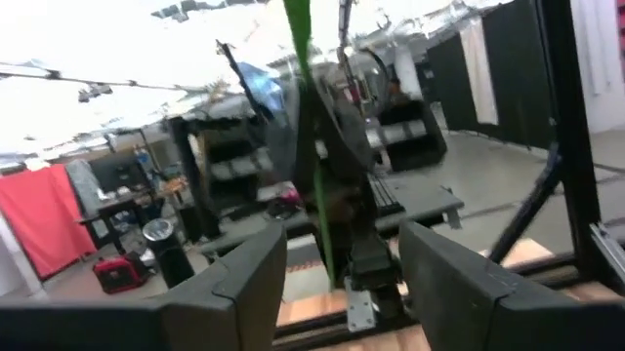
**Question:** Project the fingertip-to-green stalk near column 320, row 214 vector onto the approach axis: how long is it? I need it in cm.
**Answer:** 16.0 cm

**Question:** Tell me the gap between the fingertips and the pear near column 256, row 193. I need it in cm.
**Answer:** Not in view

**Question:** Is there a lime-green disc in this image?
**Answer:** No

